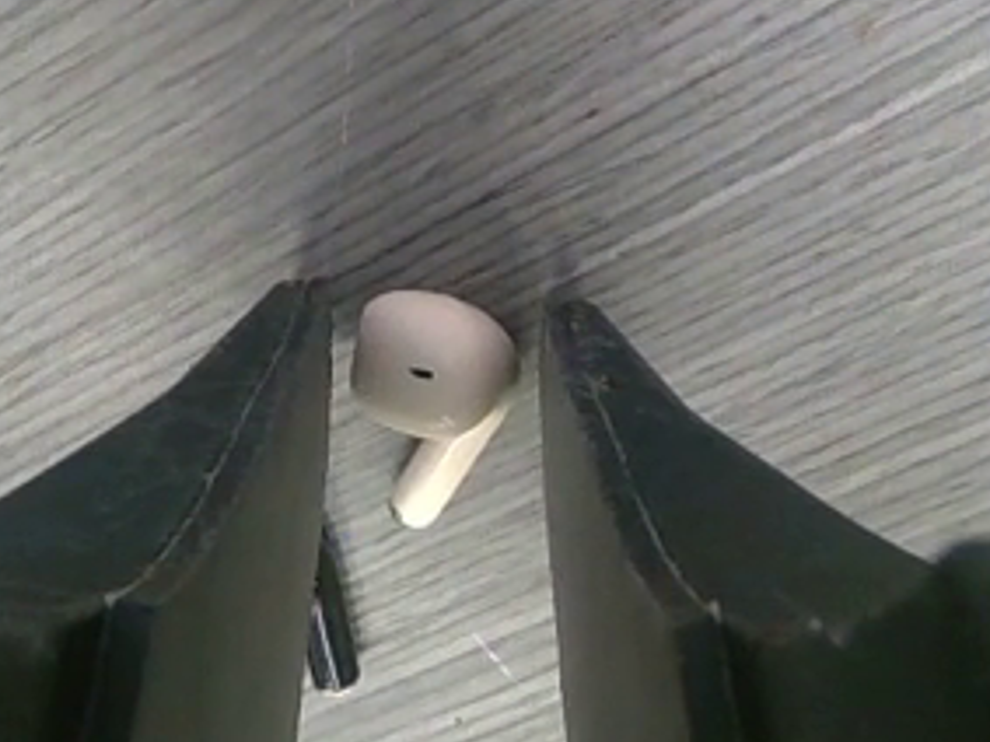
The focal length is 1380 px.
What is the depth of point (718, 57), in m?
0.135
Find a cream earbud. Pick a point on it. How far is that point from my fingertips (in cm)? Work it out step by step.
Where the fingertips would meet: pixel (427, 339), depth ≈ 14.9 cm
Cream earbud: pixel (435, 358), depth ≈ 14.6 cm
Ahead = object depth - fingertip depth = 14.6 - 14.9 = -0.3 cm
Right of the fingertips ≈ 0.1 cm
Down from the fingertips ≈ 0.2 cm
Distance = √(ahead² + right² + down²) = √((-0.3)² + 0.1² + 0.2²) = 0.4 cm
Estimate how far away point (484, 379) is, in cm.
14.7
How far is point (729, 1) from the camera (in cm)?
13.2
